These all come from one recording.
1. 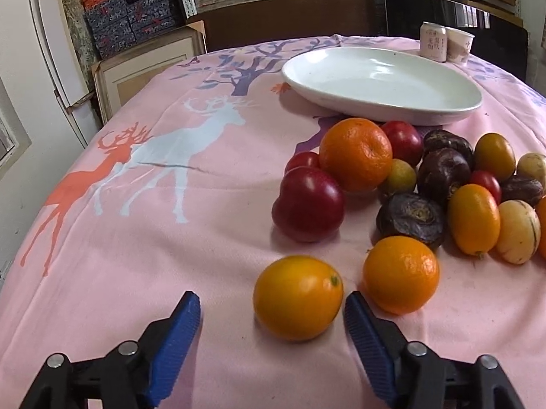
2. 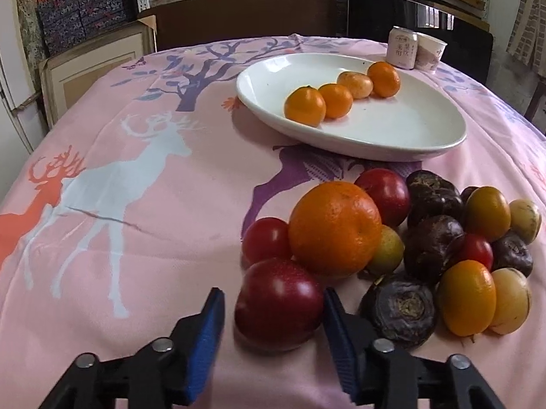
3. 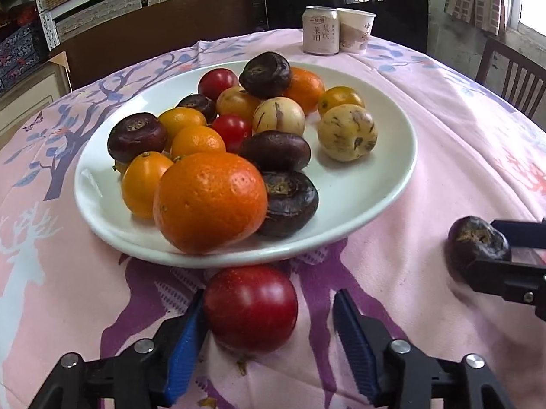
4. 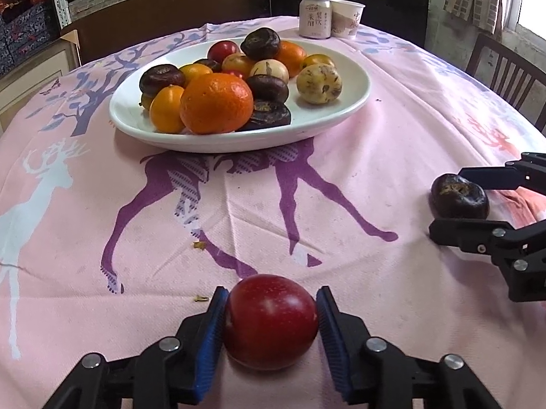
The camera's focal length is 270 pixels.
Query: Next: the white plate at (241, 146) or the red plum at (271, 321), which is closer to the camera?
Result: The red plum
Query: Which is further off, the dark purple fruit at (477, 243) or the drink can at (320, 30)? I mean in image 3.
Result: The drink can
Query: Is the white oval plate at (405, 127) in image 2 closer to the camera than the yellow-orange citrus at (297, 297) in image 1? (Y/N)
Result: N
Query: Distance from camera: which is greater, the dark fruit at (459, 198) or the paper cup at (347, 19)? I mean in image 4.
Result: The paper cup
